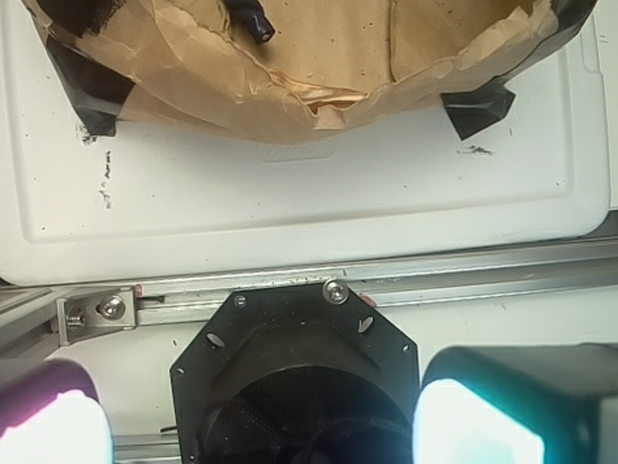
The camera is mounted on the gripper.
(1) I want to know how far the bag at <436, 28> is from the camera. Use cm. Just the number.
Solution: 29.2
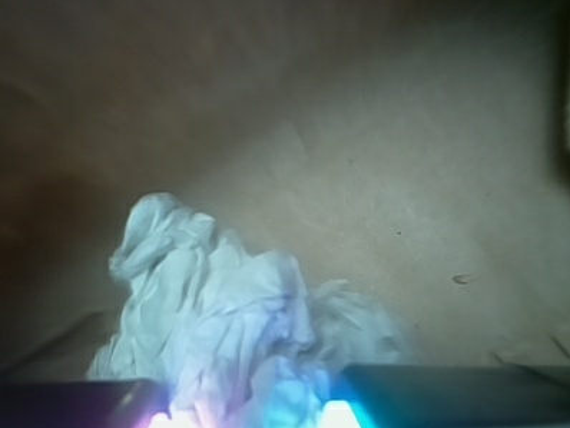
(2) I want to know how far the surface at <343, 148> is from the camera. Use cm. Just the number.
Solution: 16.0
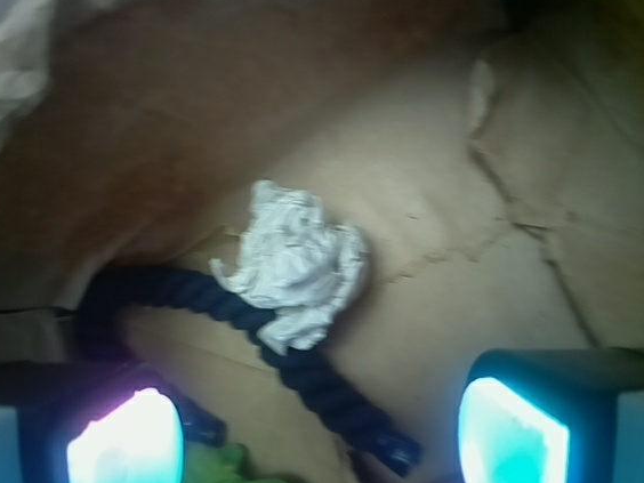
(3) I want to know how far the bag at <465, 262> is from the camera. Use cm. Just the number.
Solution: 16.2
